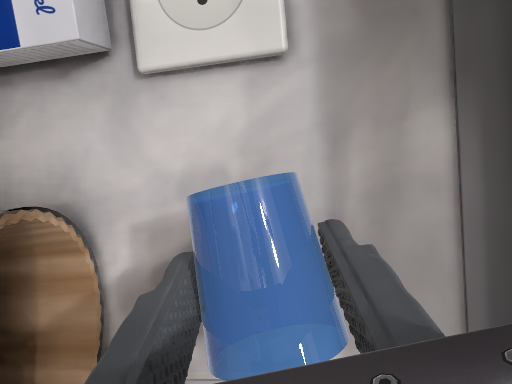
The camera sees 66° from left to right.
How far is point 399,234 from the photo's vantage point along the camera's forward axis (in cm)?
21.2

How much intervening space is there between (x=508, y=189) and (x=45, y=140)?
0.855 ft

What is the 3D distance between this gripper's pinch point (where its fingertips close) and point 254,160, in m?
0.063

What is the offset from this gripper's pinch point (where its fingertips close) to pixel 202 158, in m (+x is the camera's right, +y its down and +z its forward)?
(-0.033, -0.051, 0.044)

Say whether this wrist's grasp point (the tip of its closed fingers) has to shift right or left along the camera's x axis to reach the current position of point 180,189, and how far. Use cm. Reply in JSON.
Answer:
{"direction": "left", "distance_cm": 4.7}

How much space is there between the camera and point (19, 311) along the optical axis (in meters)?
0.249

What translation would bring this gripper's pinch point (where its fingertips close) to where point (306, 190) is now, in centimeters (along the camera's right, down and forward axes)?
(2.5, -3.2, 3.5)

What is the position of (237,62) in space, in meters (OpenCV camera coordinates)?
(-0.010, -0.071, 0.217)

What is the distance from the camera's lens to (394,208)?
0.211 meters

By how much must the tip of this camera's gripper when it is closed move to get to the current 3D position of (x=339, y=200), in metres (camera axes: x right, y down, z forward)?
(0.043, -0.027, 0.033)

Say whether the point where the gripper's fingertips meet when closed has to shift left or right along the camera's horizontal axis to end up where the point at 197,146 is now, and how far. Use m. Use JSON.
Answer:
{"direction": "left", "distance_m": 0.036}

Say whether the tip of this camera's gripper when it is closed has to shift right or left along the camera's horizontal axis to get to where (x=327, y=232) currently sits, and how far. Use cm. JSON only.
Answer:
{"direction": "right", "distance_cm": 2.7}

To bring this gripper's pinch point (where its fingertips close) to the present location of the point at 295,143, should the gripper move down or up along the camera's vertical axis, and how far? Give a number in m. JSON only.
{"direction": "up", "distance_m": 0.058}

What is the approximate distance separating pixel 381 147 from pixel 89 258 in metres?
0.179

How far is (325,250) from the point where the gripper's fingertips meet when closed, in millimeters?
33

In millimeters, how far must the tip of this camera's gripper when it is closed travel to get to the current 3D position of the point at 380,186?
78

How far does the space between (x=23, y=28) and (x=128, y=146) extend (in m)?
0.077

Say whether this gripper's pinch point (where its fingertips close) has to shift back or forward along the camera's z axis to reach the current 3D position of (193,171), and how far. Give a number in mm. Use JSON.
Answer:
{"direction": "forward", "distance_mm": 45}

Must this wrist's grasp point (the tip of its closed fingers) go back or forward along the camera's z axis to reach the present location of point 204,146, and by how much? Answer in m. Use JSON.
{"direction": "forward", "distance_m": 0.043}

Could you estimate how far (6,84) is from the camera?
9.59 inches
